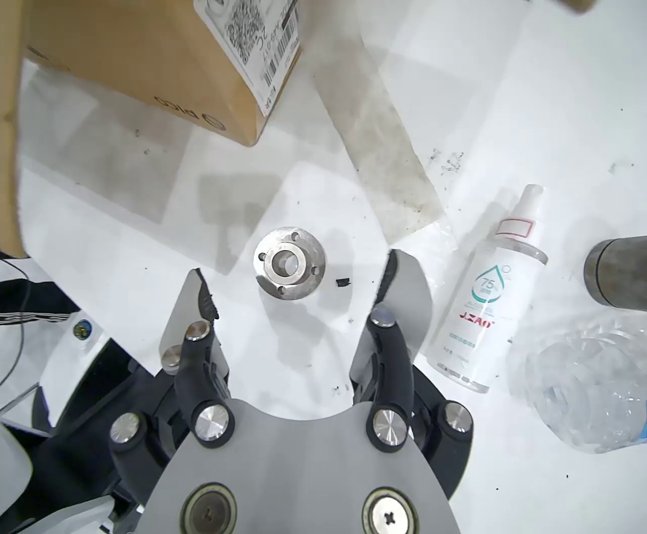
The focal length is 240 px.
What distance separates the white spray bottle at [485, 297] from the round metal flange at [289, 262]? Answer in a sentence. I get 5.3 inches.
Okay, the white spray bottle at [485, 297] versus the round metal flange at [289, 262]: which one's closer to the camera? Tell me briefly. The white spray bottle, it seems.
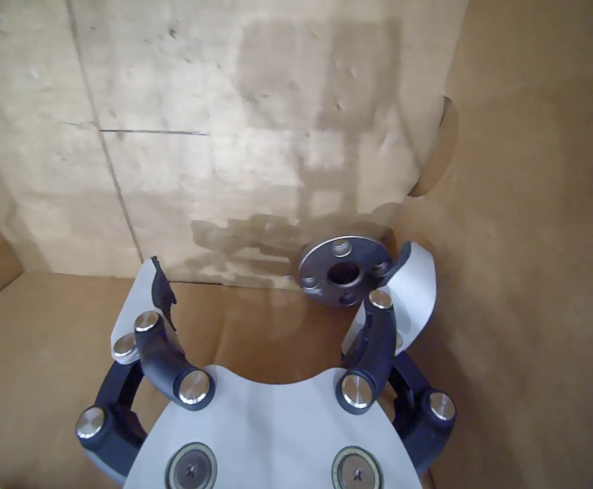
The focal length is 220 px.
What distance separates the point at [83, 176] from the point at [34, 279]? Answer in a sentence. I get 4.4 inches.
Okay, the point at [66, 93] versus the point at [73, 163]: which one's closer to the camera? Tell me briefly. The point at [66, 93], it seems.
